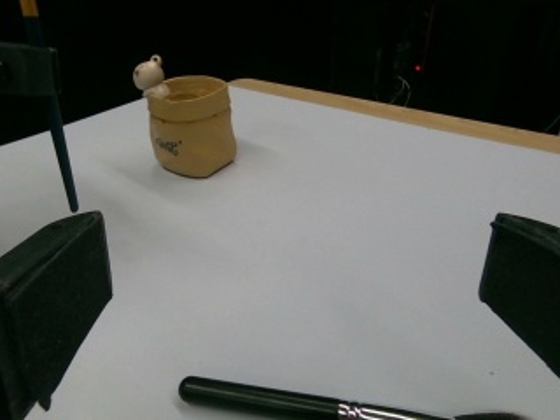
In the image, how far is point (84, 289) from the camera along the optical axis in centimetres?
7.5

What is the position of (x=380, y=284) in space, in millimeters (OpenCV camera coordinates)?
(60, 45, 233)

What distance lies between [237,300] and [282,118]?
294 millimetres

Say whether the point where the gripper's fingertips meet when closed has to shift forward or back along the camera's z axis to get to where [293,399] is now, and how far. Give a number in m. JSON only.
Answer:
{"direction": "forward", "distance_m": 0.050}

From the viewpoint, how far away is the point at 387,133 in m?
0.414

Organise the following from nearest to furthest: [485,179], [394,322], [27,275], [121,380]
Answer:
[27,275] < [121,380] < [394,322] < [485,179]

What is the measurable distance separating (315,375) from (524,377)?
95 millimetres

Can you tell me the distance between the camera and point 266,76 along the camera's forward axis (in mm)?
1392

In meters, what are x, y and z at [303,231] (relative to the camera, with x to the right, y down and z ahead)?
(0.017, 0.016, 0.281)

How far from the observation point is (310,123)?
449 millimetres

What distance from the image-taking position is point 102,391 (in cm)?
18.2

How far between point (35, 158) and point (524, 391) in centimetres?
47.0

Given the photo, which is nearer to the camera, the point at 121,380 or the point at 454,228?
the point at 121,380

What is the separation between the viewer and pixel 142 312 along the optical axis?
0.223 meters

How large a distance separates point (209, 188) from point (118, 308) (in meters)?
0.144

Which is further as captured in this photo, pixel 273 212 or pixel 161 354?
pixel 273 212

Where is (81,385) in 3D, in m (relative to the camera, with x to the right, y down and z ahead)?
(-0.100, 0.088, 0.185)

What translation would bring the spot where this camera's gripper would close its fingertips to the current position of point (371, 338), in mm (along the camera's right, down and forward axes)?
(45, 61, 88)

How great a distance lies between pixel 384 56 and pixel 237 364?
1.796 metres

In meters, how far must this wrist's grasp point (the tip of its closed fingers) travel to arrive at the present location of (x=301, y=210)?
0.192

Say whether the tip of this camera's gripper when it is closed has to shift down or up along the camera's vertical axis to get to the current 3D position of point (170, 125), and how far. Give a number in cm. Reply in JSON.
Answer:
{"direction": "up", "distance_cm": 8.1}

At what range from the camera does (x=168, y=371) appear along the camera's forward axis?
7.47 inches

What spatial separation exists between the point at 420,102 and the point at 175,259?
1.826m

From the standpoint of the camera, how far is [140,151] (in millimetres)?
414

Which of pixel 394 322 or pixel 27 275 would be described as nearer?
pixel 27 275

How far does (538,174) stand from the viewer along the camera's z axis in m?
0.329

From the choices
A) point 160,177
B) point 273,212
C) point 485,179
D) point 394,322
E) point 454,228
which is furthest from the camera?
point 160,177
